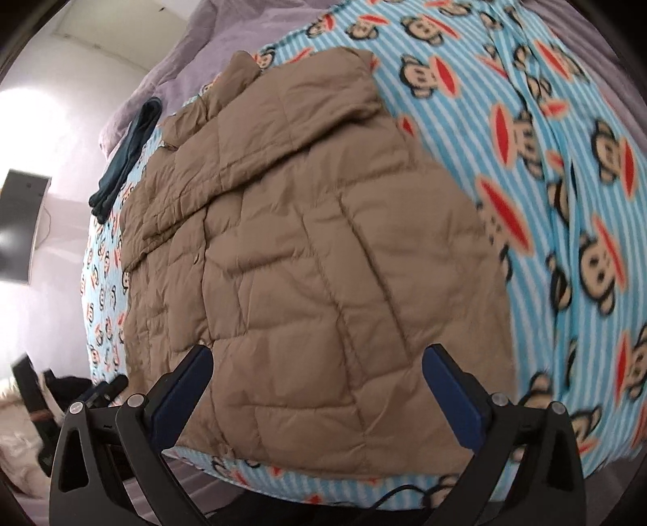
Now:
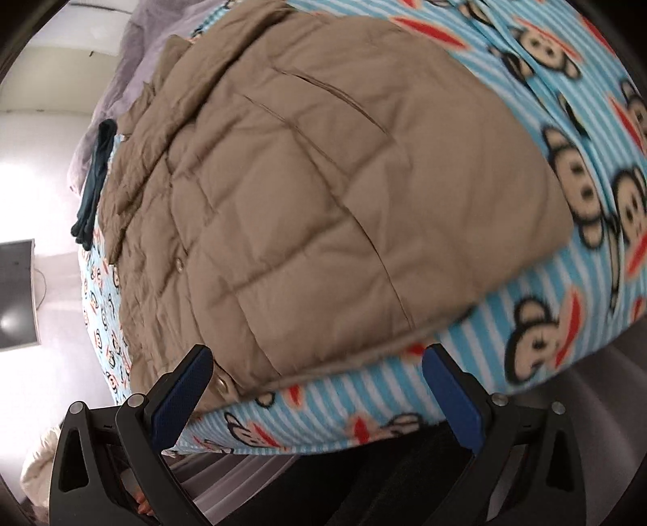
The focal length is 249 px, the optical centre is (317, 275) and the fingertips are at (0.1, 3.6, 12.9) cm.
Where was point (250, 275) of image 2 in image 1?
[269, 403]
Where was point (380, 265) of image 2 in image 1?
[362, 440]
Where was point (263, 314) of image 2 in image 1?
[272, 429]
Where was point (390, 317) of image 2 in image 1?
[357, 465]
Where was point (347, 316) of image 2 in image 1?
[331, 456]
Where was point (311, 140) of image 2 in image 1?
[349, 333]
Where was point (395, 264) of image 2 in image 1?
[372, 442]
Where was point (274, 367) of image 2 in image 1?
[270, 458]
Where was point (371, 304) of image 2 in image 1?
[348, 456]
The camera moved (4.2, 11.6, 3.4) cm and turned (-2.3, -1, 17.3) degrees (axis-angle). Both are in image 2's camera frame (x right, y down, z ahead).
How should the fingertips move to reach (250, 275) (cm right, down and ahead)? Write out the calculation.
In image 1: (269, 403)
Lens distortion: too large to triangulate
Estimated depth ≈ 17.2 cm
Right of the camera = (x - centre x) × depth / focal length = (250 - 317) × 17.2 / 249 = -4.6 cm
Down from the camera = (y - centre y) × depth / focal length = (275 - 275) × 17.2 / 249 = 0.0 cm
Offset = (right, down, depth) - fingertips = (-4.6, 0.0, 17.2) - (0.1, 3.6, 12.9) = (-4.7, -3.6, 4.3) cm
If I closed now, would that point be between the fingertips? no
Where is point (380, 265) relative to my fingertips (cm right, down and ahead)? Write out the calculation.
In image 1: (362, 440)
Lens distortion: too large to triangulate
Estimated depth ≈ 13.9 cm
Right of the camera = (x - centre x) × depth / focal length = (380 - 317) × 13.9 / 249 = 3.5 cm
Down from the camera = (y - centre y) × depth / focal length = (265 - 275) × 13.9 / 249 = -0.6 cm
Offset = (right, down, depth) - fingertips = (3.5, -0.6, 13.9) - (0.1, 3.6, 12.9) = (3.4, -4.2, 1.0) cm
If I closed now, would that point be between the fingertips? no
